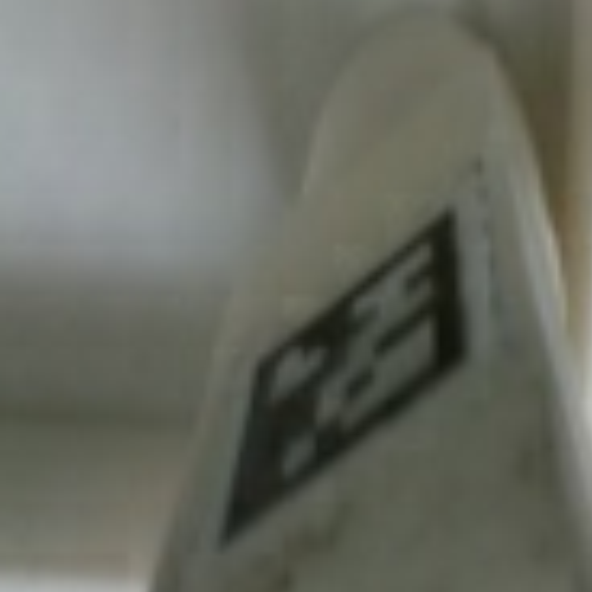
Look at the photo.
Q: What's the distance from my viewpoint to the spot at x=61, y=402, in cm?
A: Maybe 15.1 cm.
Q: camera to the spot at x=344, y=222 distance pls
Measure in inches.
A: Approximately 4.4 in.
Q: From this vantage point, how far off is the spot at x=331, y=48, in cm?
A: Approximately 13.7 cm.
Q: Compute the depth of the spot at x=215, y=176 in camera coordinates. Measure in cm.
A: Looks like 14.2 cm.
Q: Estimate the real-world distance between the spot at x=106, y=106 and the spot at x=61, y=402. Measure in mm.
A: roughly 26 mm
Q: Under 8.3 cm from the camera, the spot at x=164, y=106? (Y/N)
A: N
